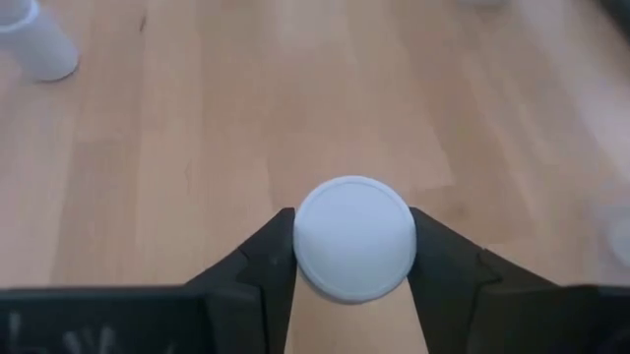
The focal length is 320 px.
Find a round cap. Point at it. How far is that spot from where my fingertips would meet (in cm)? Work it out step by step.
Where the fingertips would meet: pixel (345, 230), depth ≈ 10.9 cm
Round cap: pixel (355, 226), depth ≈ 8.7 cm
Ahead = object depth - fingertip depth = 8.7 - 10.9 = -2.2 cm
Right of the fingertips ≈ 0.1 cm
Down from the fingertips ≈ -0.5 cm
Total distance = √(ahead² + right² + down²) = √((-2.2)² + 0.1² + (-0.5)²) = 2.3 cm
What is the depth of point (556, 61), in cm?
30.8
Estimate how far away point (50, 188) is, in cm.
21.7
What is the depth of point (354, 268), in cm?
8.4
